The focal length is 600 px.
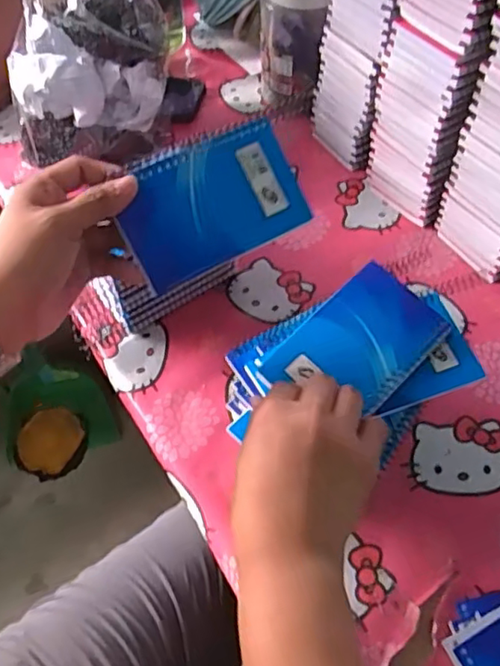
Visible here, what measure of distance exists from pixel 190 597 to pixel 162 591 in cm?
2.5

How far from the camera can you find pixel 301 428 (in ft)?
1.126

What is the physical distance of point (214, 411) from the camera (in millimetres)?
536

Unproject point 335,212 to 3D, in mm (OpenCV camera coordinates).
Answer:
(96, -135, 663)

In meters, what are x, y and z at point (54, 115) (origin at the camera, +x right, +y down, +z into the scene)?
(-0.215, -0.240, 0.658)

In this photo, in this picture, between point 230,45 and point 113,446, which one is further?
point 113,446

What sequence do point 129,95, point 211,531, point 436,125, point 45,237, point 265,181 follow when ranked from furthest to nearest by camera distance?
1. point 129,95
2. point 436,125
3. point 211,531
4. point 265,181
5. point 45,237

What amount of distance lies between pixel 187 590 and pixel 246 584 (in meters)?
0.240

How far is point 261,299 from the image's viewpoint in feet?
1.977

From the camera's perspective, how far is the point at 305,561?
313 millimetres

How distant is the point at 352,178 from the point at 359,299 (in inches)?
11.09

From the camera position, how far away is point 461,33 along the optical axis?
48.7cm

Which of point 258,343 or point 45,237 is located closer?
point 45,237

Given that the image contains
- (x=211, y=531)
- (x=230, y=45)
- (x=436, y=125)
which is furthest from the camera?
(x=230, y=45)

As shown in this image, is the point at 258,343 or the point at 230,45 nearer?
the point at 258,343

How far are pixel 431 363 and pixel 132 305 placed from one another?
271mm

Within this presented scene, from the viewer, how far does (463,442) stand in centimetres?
51.3

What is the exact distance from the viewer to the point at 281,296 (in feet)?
1.984

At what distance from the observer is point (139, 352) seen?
57.4 centimetres

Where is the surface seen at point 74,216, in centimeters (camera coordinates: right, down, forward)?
(-10.5, -6.9, 35.7)

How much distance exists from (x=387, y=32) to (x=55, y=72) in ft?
1.077

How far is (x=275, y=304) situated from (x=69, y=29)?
14.03 inches

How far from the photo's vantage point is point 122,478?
4.022 ft
